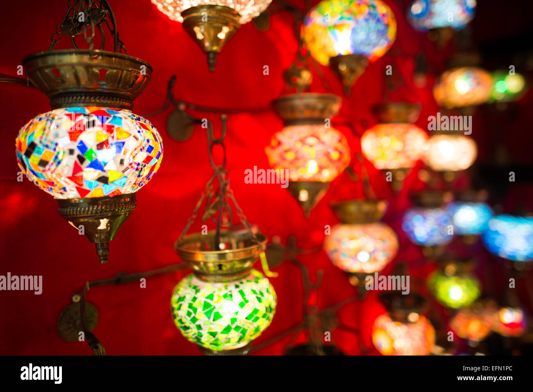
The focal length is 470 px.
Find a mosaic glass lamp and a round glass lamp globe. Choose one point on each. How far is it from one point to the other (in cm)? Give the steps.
Mosaic glass lamp: pixel (308, 146), depth ≈ 68.5 cm
Round glass lamp globe: pixel (89, 152), depth ≈ 42.0 cm
Difference in the image plane ≈ 22.1 cm
Depth difference = 68.5 - 42.0 = 26.5 cm
Distance = √(difference in the image plane² + depth difference²) = √(22.1² + 26.5²) = 34.5 cm
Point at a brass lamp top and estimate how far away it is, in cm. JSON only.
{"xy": [88, 78], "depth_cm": 43.4}
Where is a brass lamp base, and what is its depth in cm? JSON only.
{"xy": [99, 218], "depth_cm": 45.2}
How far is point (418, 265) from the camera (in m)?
1.400
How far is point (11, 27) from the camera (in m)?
0.545
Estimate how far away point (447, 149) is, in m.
1.082
